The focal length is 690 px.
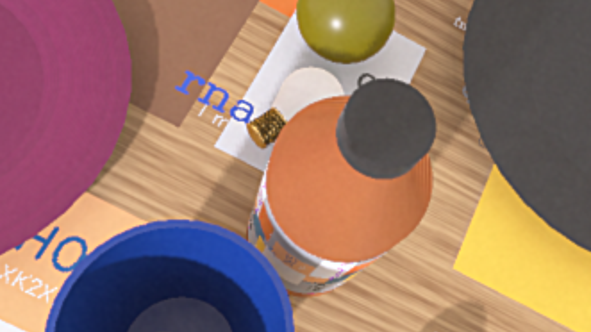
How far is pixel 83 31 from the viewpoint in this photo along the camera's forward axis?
0.383 metres

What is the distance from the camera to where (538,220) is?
399mm

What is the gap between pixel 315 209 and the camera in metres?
0.243

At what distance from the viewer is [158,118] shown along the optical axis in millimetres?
386

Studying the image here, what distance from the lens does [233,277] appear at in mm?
299

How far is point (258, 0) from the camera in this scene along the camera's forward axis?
41.7 centimetres

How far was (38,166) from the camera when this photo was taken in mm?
359

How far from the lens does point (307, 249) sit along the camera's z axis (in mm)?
263
